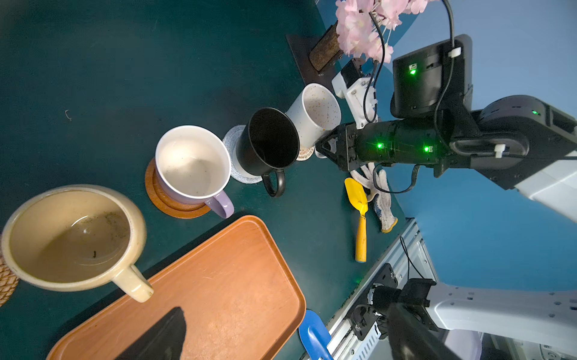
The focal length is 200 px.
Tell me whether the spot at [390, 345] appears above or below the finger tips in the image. below
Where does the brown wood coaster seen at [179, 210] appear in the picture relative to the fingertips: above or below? above
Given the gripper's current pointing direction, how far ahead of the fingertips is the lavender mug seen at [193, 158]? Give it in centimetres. 22.2 cm
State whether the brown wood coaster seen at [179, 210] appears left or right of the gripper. left
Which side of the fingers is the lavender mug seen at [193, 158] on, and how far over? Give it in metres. 0.137 m to the left
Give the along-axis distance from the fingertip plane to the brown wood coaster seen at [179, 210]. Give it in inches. 7.6 in
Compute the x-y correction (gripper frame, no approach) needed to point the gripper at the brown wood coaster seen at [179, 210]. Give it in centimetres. 16.1 cm to the left / 7.9 cm down
